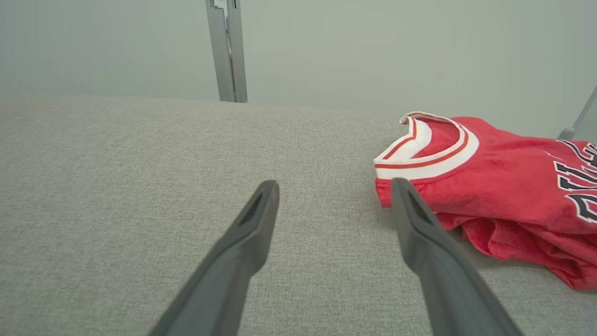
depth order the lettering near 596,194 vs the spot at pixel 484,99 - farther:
spot at pixel 484,99
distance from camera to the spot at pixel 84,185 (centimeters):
27.6
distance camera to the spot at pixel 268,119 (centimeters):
40.9
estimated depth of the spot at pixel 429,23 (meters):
0.633
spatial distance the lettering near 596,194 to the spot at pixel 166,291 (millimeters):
322
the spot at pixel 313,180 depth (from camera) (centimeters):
28.7
